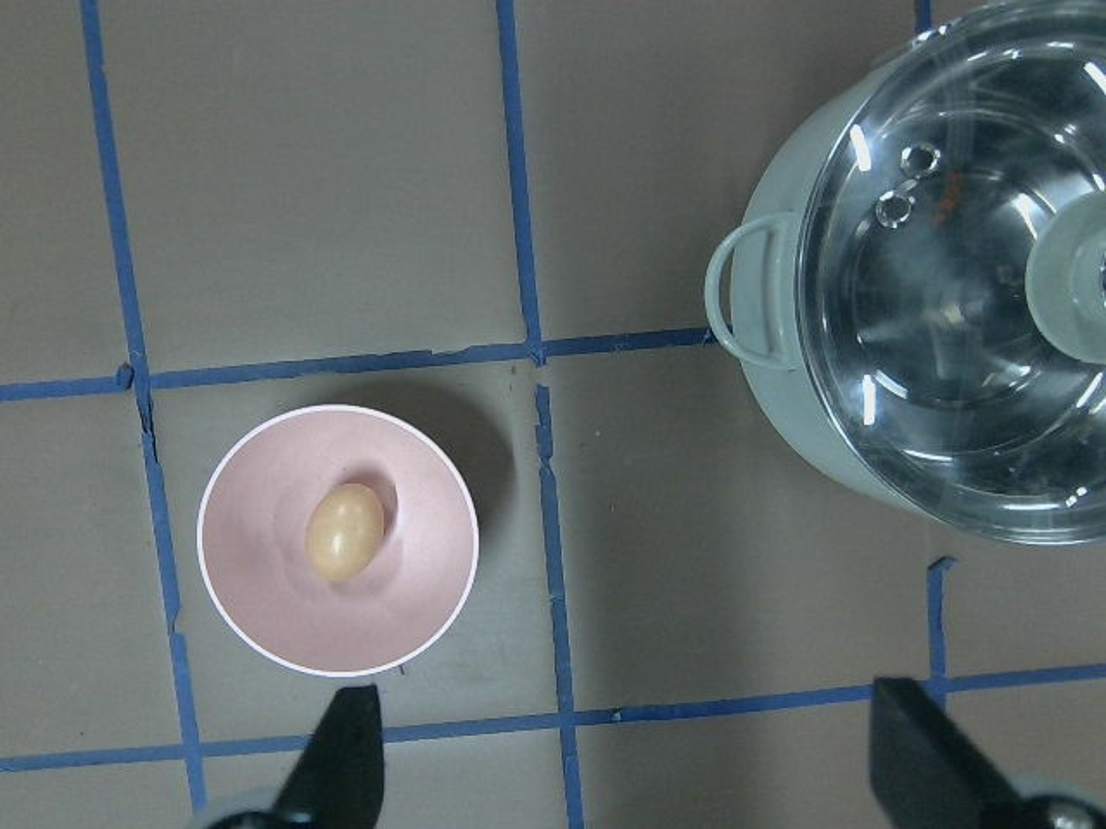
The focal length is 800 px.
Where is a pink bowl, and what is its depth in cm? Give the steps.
Location: (363, 626)
Edges: (197, 540), (477, 540)
Span in the image = 477 - 197 = 280 px
True span ~ 15.0 cm
Depth = focal length * true span / span in the image = 800 * 15.0 / 280 = 42.9 cm
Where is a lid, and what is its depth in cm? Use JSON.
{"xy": [954, 251], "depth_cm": 43.7}
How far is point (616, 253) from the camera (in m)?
0.48
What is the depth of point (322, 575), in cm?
47.9
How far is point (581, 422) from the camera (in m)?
0.49
